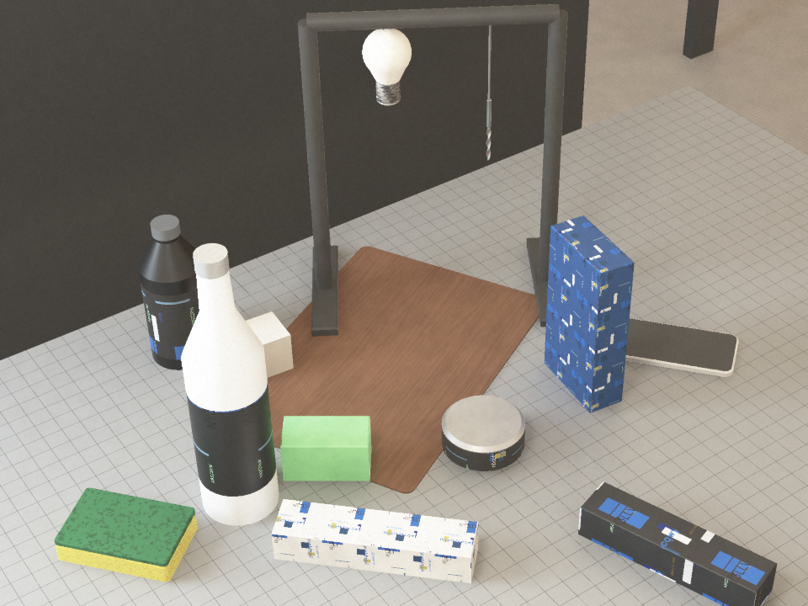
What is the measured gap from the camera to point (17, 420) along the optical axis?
1.590 metres

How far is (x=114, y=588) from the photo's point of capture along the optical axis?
4.602 ft

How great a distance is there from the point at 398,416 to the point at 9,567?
1.381ft

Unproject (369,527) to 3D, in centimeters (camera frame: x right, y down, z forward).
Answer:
(-3.3, 21.0, 140.8)

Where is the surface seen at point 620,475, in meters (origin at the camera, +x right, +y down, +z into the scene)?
(0.217, 0.173, 1.506)

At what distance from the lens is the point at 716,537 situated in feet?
4.549

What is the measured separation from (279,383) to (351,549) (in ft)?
0.922

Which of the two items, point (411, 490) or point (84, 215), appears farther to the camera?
point (84, 215)

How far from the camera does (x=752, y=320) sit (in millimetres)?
1695

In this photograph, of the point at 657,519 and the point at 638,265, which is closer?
the point at 657,519

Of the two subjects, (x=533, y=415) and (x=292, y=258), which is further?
(x=292, y=258)

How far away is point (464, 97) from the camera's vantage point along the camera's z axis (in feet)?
7.241

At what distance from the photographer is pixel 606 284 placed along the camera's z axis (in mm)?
1478

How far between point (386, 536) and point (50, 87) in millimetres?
747

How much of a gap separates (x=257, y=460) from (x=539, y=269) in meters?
0.470

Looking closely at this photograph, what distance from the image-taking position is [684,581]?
1.384m

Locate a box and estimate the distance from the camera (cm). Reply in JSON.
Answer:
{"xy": [676, 548], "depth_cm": 137.7}

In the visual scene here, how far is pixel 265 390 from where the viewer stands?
4.570 feet
